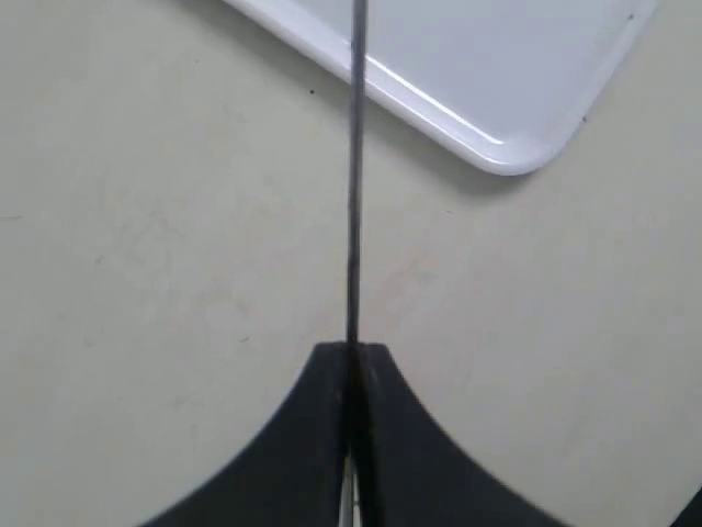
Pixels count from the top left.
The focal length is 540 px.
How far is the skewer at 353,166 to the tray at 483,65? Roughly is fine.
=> 8 centimeters
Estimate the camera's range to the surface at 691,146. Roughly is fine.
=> 28 centimeters
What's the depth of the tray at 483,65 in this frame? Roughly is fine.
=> 27 centimeters
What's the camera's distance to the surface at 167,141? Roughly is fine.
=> 27 centimeters
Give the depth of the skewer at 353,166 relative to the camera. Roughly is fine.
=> 27 centimeters
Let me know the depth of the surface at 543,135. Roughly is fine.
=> 27 centimeters
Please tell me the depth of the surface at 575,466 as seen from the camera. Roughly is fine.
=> 30 centimeters
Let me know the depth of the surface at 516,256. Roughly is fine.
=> 28 centimeters
